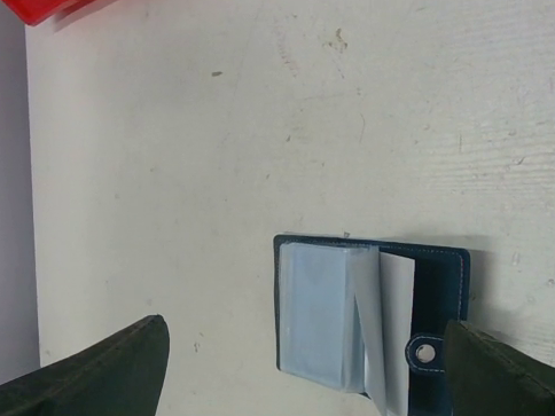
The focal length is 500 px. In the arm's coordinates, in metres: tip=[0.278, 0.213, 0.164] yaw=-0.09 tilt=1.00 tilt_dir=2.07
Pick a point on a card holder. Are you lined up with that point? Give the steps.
Card holder: pixel (440, 290)
Going straight down, the gripper lands at: (500, 277)
Error right in the picture: about -0.025 m
Error up in the picture: about -0.007 m
Picture right, in the arm's axes = (cos(yaw), sin(yaw)) = (cos(-0.09), sin(-0.09)) = (0.996, -0.090)
Picture up, in the arm's axes = (-sin(yaw), cos(yaw)) = (0.090, 0.996)
Move = error right * picture right + error up * picture up = -0.025 * (0.996, -0.090) + (-0.007) * (0.090, 0.996) = (-0.026, -0.005) m
Goal = tip + move = (0.278, 0.213) + (-0.026, -0.005) = (0.252, 0.208) m
Distance to move = sqrt((-0.026)^2 + (-0.005)^2) = 0.026 m
Lined up (within 0.02 m)? 0.026 >= 0.02, so no
